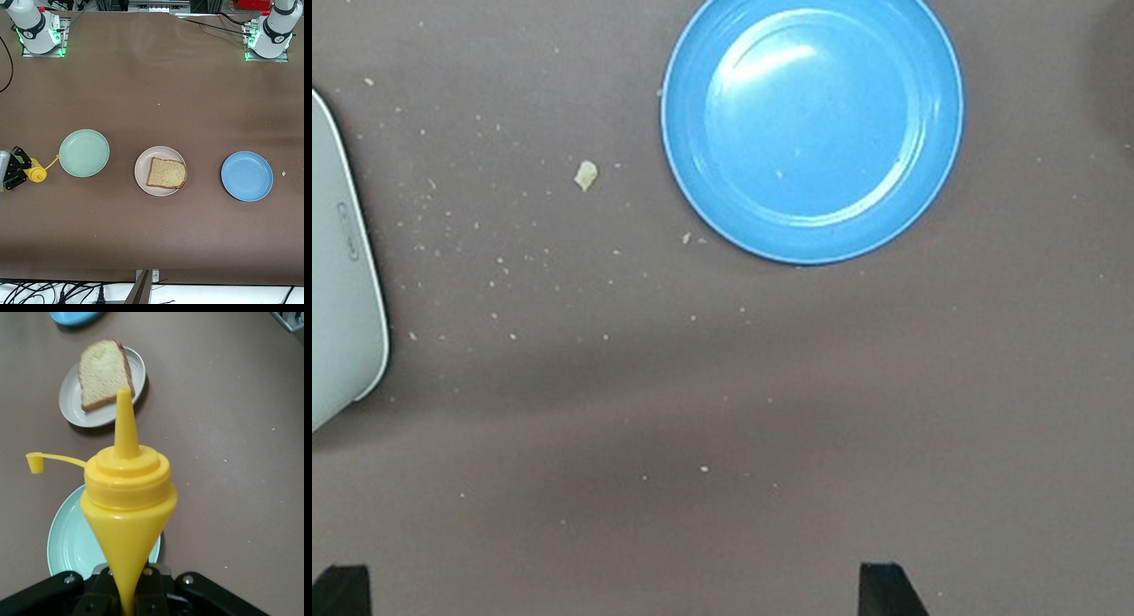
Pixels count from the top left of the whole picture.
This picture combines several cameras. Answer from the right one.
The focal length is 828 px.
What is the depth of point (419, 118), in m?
0.56
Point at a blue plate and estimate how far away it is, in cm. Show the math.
Pixel: (815, 107)
Edge pixels: (660, 109), (964, 109)
Span in the image = 964 - 660 = 304 px
Physical span ≈ 20.1 cm
Distance from the camera = focal length × physical span / span in the image = 828 × 20.1 / 304 = 54.7 cm
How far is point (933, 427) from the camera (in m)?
0.60
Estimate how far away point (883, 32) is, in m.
0.54
